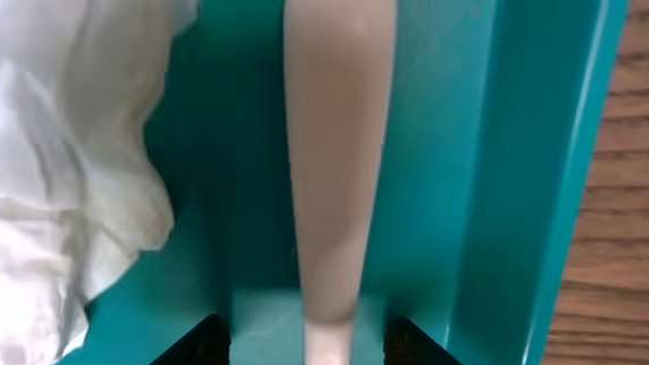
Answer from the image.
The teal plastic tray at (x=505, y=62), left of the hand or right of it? For the teal plastic tray at (x=505, y=62), it's right.
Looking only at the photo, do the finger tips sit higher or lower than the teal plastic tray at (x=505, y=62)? In the photo, the finger tips appear lower than the teal plastic tray at (x=505, y=62).
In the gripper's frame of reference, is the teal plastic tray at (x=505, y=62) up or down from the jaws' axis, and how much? Go 6.6 centimetres up.
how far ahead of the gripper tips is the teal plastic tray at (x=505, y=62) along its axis Roughly 0.8 centimetres.
